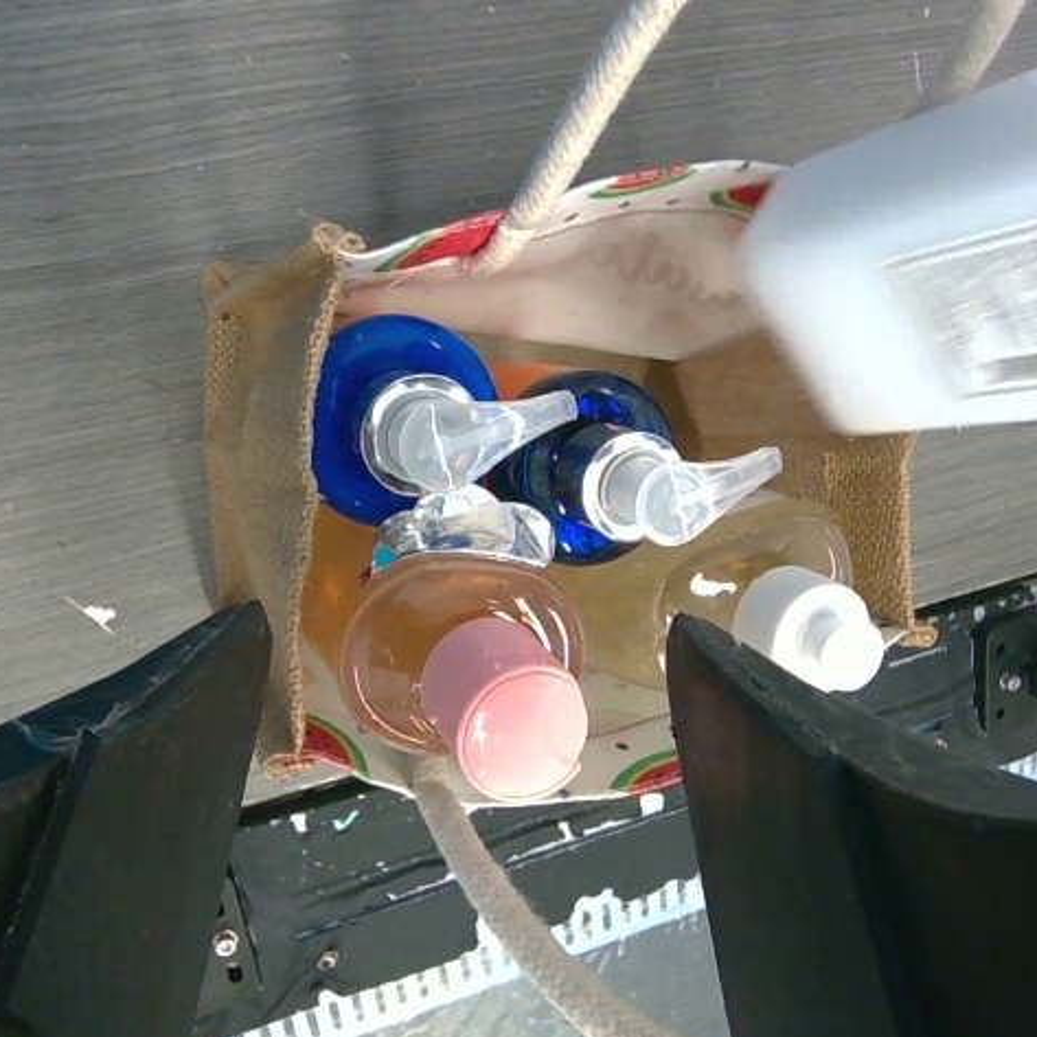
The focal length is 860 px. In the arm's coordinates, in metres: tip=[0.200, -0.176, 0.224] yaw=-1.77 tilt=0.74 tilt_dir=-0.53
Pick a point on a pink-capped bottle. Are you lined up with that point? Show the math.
Pink-capped bottle: at (500, 713)
Going straight down, the gripper lands at: (393, 554)
Error right in the picture ≈ 0.012 m
Error up in the picture ≈ -0.022 m
Picture right, in the arm's axes = (cos(yaw), sin(yaw)) = (cos(-1.77), sin(-1.77)) = (-0.198, -0.980)
Picture up, in the arm's axes = (-sin(yaw), cos(yaw)) = (0.980, -0.198)
Move = error right × picture right + error up × picture up = 0.012 × (-0.198, -0.980) + (-0.022) × (0.980, -0.198) = (-0.024, -0.007) m
Goal = tip + move = (0.200, -0.176) + (-0.024, -0.007) = (0.176, -0.183) m
Length of the move = √((-0.024)² + (-0.007)²) = 0.025 m
Lined up (within 0.02 m)? 0.025 ≥ 0.02, so no
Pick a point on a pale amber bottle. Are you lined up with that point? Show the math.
Pale amber bottle: at (807, 632)
Going straight down, the gripper lands at: (393, 554)
Error right in the picture ≈ 0.100 m
Error up in the picture ≈ -0.020 m
Picture right, in the arm's axes = (cos(yaw), sin(yaw)) = (cos(-1.77), sin(-1.77)) = (-0.198, -0.980)
Picture up, in the arm's axes = (-sin(yaw), cos(yaw)) = (0.980, -0.198)
Move = error right × picture right + error up × picture up = 0.100 × (-0.198, -0.980) + (-0.020) × (0.980, -0.198) = (-0.039, -0.094) m
Goal = tip + move = (0.200, -0.176) + (-0.039, -0.094) = (0.161, -0.270) m
Length of the move = √((-0.039)² + (-0.094)²) = 0.102 m
Lined up (within 0.02 m)? 0.102 ≥ 0.02, so no
